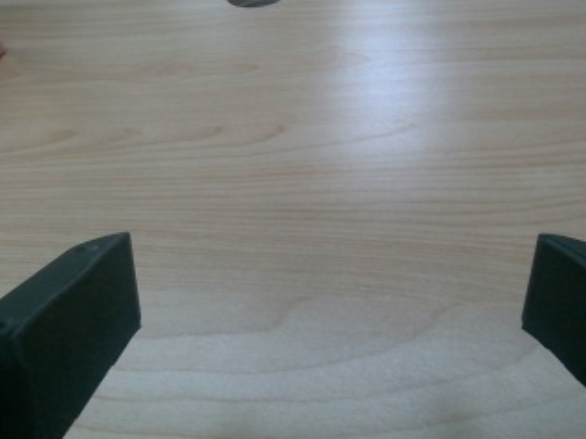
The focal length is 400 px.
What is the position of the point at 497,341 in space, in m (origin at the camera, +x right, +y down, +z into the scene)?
(0.067, 0.040, 0.130)

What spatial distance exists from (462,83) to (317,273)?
14.1 centimetres

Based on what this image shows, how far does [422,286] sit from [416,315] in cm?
1.2

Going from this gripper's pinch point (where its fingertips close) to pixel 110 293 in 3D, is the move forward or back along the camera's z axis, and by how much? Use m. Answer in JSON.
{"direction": "back", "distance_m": 0.034}

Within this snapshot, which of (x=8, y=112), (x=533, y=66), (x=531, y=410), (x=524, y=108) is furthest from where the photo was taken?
(x=8, y=112)

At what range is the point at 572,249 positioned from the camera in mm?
76

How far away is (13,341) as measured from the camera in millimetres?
55

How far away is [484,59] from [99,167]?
220 millimetres

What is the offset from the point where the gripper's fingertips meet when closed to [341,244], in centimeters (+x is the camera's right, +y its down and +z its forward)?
(1.0, 0.3, 4.7)

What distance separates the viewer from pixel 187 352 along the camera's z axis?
5.44 inches

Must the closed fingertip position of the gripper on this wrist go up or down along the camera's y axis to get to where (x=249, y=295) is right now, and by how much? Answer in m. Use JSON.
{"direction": "down", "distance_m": 0.022}

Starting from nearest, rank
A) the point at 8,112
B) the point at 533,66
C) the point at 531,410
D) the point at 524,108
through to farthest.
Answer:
1. the point at 531,410
2. the point at 524,108
3. the point at 533,66
4. the point at 8,112

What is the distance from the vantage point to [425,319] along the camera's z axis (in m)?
0.137

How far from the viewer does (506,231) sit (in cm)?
15.5

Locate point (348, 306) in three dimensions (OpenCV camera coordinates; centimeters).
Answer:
(2.0, 3.1, 14.3)

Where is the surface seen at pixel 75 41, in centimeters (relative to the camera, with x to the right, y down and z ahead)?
(-15.8, -13.0, 28.8)

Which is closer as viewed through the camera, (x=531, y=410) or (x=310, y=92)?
(x=531, y=410)

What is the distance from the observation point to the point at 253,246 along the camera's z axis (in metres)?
0.163

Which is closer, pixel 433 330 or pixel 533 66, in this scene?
pixel 433 330

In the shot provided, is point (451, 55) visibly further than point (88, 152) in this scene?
Yes

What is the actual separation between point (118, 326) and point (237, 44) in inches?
8.98

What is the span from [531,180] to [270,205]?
0.373ft

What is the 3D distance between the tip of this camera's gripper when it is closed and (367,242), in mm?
50

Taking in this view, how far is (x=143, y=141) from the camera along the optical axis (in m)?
0.210

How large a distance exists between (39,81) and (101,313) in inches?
9.82

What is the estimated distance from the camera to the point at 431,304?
0.459ft

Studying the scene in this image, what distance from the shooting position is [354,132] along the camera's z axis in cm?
19.9
